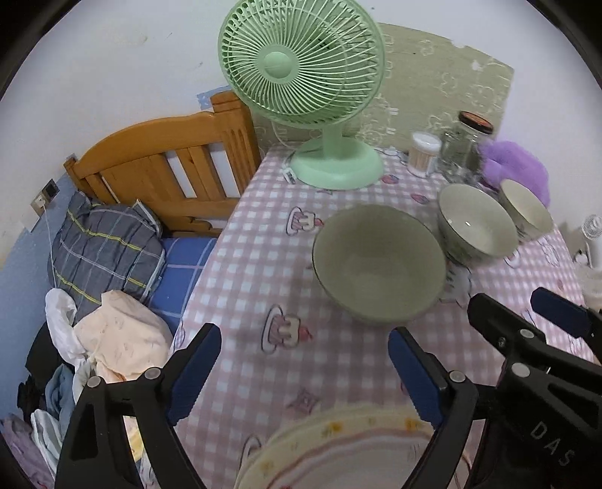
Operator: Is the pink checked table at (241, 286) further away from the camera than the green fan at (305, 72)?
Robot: yes
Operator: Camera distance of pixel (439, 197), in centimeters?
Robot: Roughly 23.9 centimeters.
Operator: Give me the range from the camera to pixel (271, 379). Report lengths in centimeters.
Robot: 21.0 centimeters or so.
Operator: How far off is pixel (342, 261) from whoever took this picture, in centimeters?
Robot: 23.2 centimeters.
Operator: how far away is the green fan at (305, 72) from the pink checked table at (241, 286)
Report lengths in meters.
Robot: Around 0.259 meters, point to point.
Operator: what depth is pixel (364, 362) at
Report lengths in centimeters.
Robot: Roughly 21.3 centimeters.
